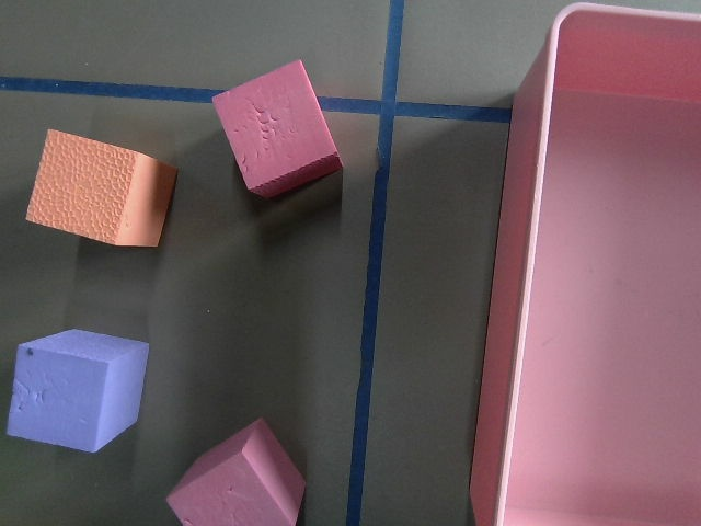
The distance between the lens and point (426,173) is 14.3 inches.
The distance between the lens and point (648,339) is 14.1 inches.
The distance between the lens and point (68,432) is 12.6 inches.
The distance between the lens and point (388,35) is 14.2 inches.
